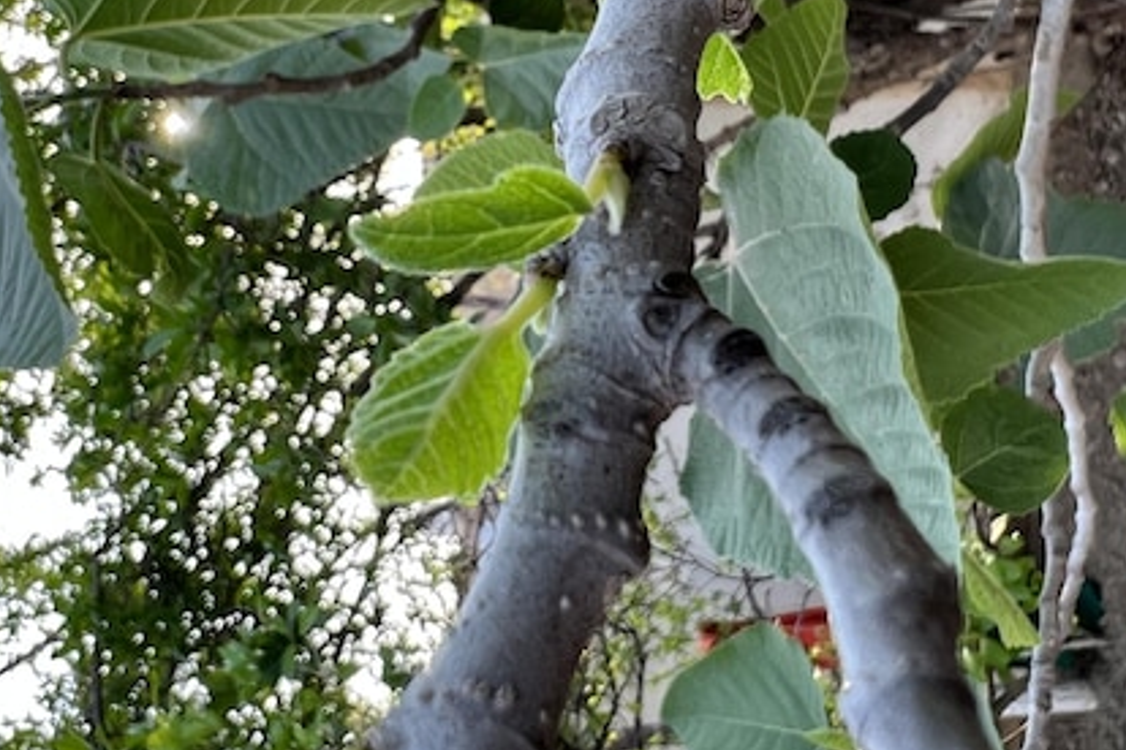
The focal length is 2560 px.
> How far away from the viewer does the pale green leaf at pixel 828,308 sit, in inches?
24.0
